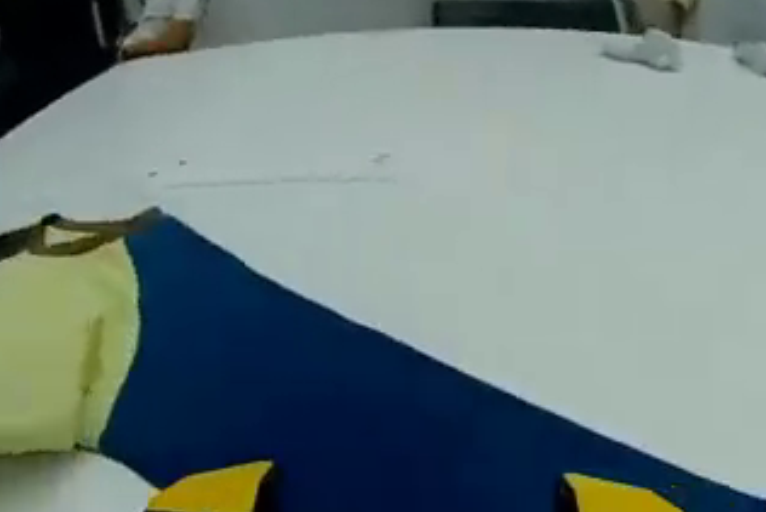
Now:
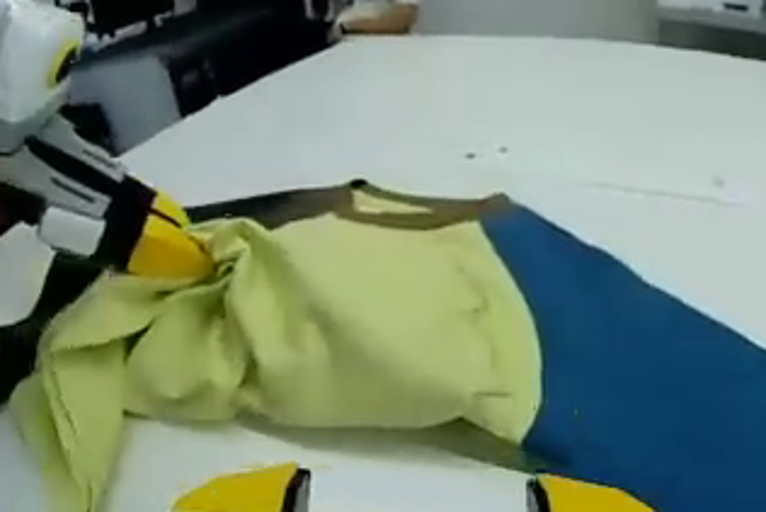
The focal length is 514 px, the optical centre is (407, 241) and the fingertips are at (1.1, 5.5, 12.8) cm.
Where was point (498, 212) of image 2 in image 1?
[144, 227]
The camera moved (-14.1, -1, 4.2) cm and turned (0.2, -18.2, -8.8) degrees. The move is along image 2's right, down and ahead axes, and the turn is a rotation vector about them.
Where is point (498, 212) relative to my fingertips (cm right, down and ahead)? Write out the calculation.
In image 1: (144, 227)
Lens distortion: too large to triangulate
Estimated depth ≈ 36.6 cm
Right of the camera = (x - centre x) * depth / focal length = (498 - 407) * 36.6 / 514 = 6.5 cm
Down from the camera = (y - centre y) * depth / focal length = (212 - 241) * 36.6 / 514 = -2.1 cm
Offset = (right, down, depth) - fingertips = (6.5, -2.1, 36.6) - (1.1, 5.5, 12.8) = (5.4, -7.6, 23.8) cm
Between the fingers? no
